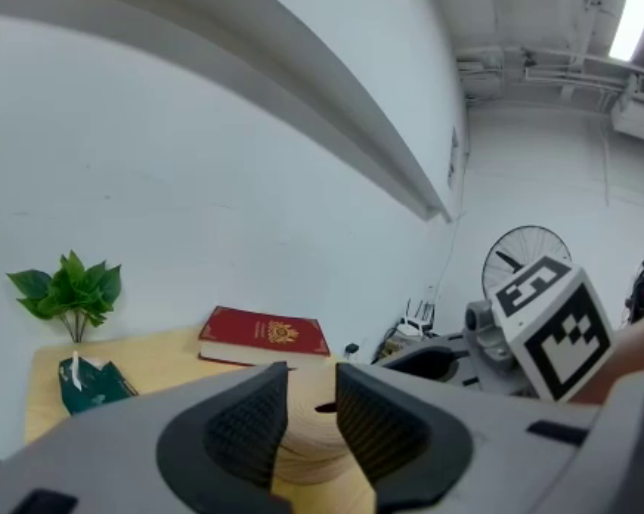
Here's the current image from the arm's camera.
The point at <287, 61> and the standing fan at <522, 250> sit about 197.6 centimetres from each other.
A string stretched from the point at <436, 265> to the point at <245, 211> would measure 248.9 centimetres.
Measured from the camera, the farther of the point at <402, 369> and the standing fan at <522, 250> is the standing fan at <522, 250>.
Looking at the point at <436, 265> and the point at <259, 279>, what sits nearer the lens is the point at <259, 279>.
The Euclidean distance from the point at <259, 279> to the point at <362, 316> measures 86.7 centimetres.
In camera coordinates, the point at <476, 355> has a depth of 14.5 centimetres.
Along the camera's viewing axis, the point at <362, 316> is 134.3 centimetres out.
